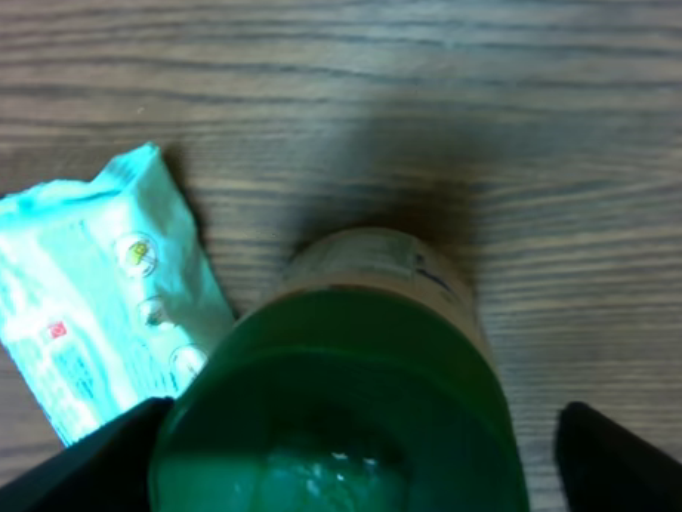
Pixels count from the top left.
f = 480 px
Operator: how much sideways and how much vertical for the gripper to target the round container at 339,418
Round it. Write numbers in words.
Robot: left by zero centimetres, up by two centimetres
Operator: Is the green packet at 76,255 less than 4 centimetres away from the gripper tips or not? True or false?
Robot: false
Operator: How much distance separates the camera from the round container at 339,418? Round it. Write numbers in words.
Robot: seven centimetres
